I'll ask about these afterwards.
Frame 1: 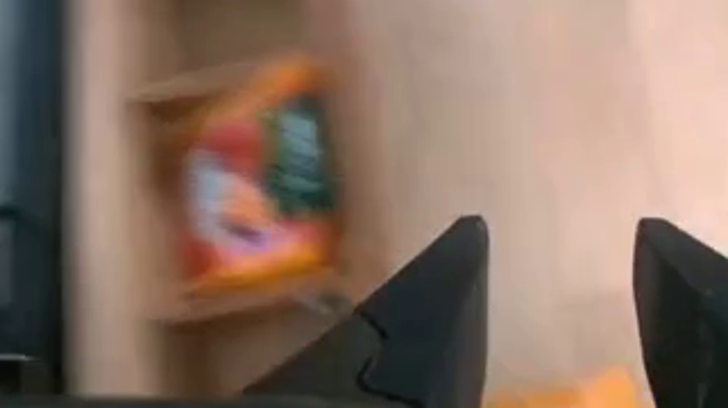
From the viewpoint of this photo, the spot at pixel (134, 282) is 253 millimetres away.
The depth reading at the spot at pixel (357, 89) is 287 millimetres.
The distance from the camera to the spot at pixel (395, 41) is 300 millimetres.
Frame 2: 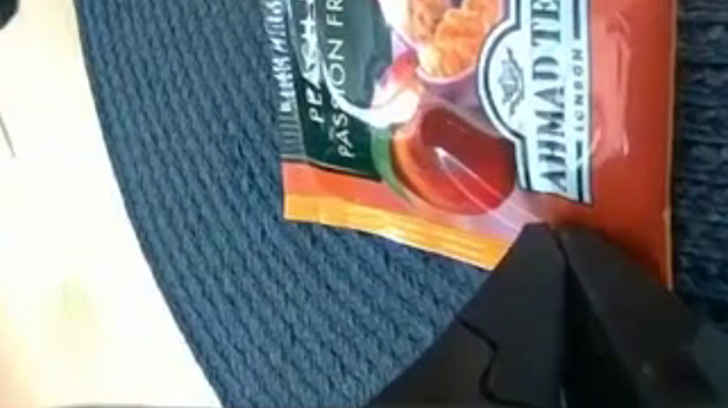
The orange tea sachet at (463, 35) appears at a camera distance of 101 millimetres.
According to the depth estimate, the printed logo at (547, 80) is 94 millimetres from the camera.
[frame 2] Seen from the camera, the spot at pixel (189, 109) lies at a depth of 166 millimetres.
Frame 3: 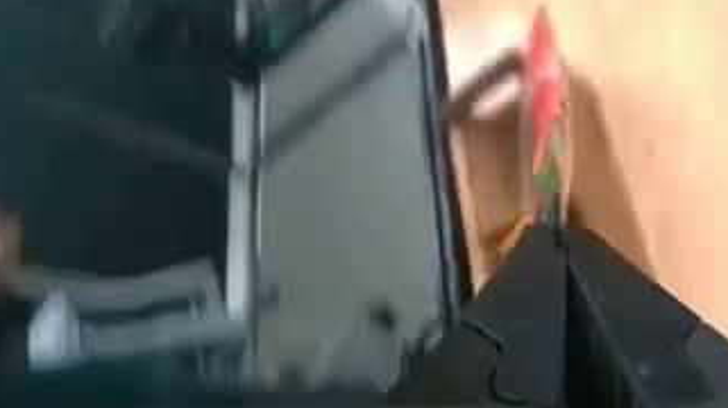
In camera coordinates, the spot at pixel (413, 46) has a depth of 581 millimetres.
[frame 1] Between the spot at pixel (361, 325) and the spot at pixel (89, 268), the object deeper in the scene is the spot at pixel (89, 268).
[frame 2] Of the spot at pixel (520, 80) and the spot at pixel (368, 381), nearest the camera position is the spot at pixel (520, 80).
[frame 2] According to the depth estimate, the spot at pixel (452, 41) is 103 millimetres from the camera.
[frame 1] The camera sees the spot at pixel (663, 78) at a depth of 270 millimetres.
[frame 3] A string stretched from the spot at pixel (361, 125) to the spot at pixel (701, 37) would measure 308 millimetres.
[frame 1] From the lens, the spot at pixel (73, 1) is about 343 millimetres away.
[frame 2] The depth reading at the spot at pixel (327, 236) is 133 millimetres.
